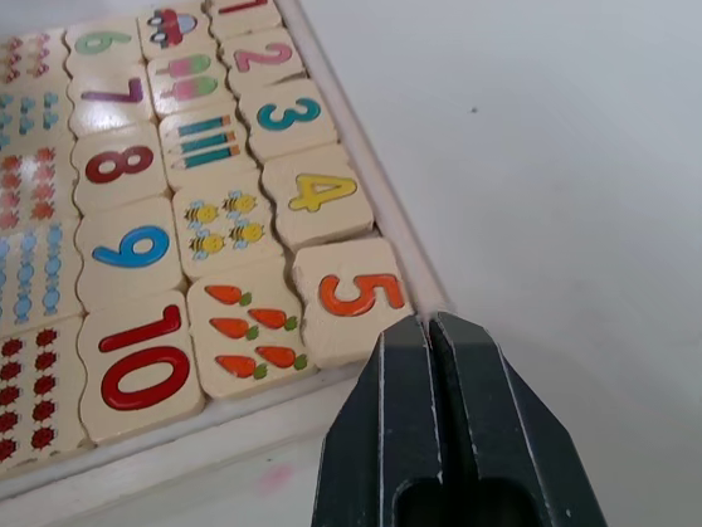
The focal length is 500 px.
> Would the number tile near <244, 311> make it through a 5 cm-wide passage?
Yep
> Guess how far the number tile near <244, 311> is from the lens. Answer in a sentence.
Measured from the camera, the number tile near <244, 311> is 12.8 cm away.
